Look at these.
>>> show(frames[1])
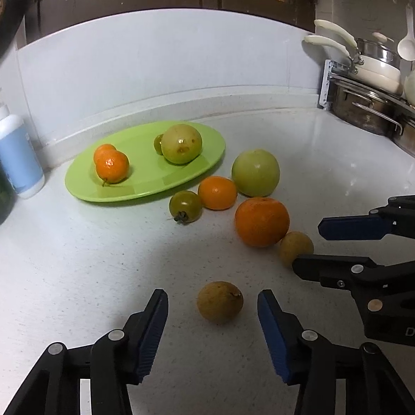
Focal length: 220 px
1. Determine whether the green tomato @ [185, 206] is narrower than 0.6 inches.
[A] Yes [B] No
B
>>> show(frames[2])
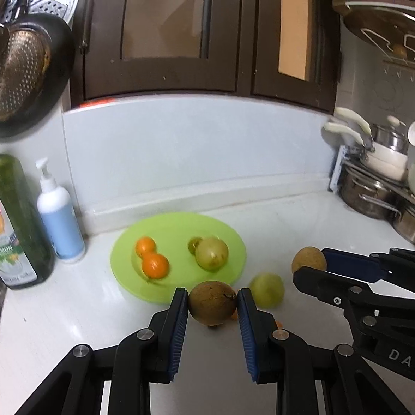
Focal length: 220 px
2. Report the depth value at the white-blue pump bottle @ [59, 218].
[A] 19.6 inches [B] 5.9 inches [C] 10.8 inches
C
